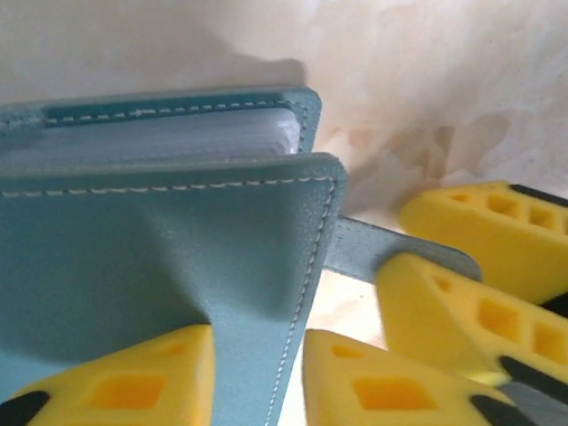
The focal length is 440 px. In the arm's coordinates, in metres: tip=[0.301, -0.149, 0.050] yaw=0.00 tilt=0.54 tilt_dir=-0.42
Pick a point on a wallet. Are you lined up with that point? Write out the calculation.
Wallet: at (85, 228)
Going straight down, the gripper lands at: (250, 334)
Offset right in the image ≈ -0.025 m
Offset up in the image ≈ 0.036 m
Image right, in the arm's axes = (cos(yaw), sin(yaw)) = (cos(0.00), sin(0.00)) = (1.000, 0.000)
Image up, in the arm's axes = (-sin(yaw), cos(yaw)) = (0.000, 1.000)
Move = offset right × image right + offset up × image up = -0.025 × (1.000, 0.000) + 0.036 × (0.000, 1.000) = (-0.025, 0.036) m
Goal = tip + move = (0.301, -0.149) + (-0.025, 0.036) = (0.276, -0.113) m
Length of the move = √((-0.025)² + 0.036²) = 0.044 m
Lined up (within 0.02 m)? 0.044 ≥ 0.02, so no
